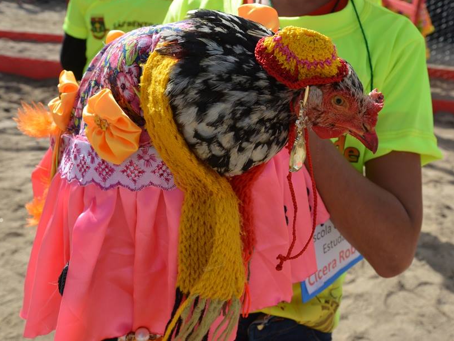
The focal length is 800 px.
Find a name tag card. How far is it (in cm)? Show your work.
Location: (328, 260)
Edge pixels: (305, 302), (340, 232)
Span in pixels = √((340 − 305)² + (302 − 232)²) = 78 px
True span ≈ 10.7 cm
Distance from the camera = focal length × true span / span in pixels = 800 × 10.7 / 78 = 109.7 cm
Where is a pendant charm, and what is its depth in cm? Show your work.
Location: (299, 138)
Edge pixels: (295, 171), (306, 87)
Span in pixels = √((306 − 295)² + (171 − 87)²) = 85 px
True span ≈ 8.8 cm
Distance from the camera = focal length × true span / span in pixels = 800 × 8.8 / 85 = 82.8 cm
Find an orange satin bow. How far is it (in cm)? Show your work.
Location: (110, 128)
Edge pixels: (93, 95), (125, 159)
Span in pixels = √((125 − 93)² + (159 − 95)²) = 72 px
True span ≈ 7.4 cm
Distance from the camera = focal length × true span / span in pixels = 800 × 7.4 / 72 = 82.2 cm
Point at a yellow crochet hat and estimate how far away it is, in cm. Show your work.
Location: (300, 58)
Edge pixels: (256, 47), (347, 68)
Span in pixels = √((347 − 256)² + (68 − 47)²) = 93 px
True span ≈ 9.4 cm
Distance from the camera = focal length × true span / span in pixels = 800 × 9.4 / 93 = 80.9 cm
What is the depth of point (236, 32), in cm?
83.0
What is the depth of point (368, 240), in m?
1.016
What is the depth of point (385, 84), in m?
1.046
